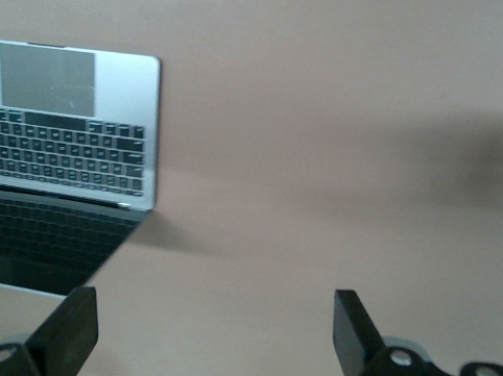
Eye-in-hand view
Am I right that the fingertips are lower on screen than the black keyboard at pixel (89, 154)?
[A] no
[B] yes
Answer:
[B] yes
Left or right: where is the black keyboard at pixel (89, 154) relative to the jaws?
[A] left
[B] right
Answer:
[A] left
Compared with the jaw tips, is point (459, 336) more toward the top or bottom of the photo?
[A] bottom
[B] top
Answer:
[A] bottom
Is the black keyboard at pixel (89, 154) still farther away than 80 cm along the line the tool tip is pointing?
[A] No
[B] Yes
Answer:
[A] No
